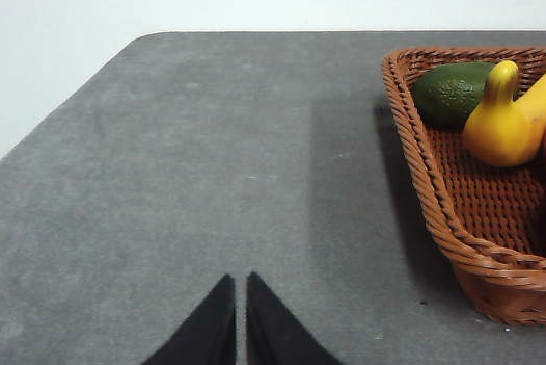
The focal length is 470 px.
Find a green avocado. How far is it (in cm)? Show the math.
Position in the image: (453, 92)
Opposite edges: (452, 64), (456, 129)
Apparent size = √((456 - 452)² + (129 - 64)²) = 65 px
Physical size ≈ 5.5 cm
Distance = focal length × physical size / apparent size = 470 × 5.5 / 65 = 39.8 cm
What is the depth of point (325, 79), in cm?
55.2
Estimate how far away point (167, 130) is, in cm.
45.7
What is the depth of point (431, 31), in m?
0.687
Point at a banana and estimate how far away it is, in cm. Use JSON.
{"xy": [510, 123], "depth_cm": 30.4}
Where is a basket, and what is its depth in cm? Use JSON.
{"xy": [441, 204], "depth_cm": 24.0}
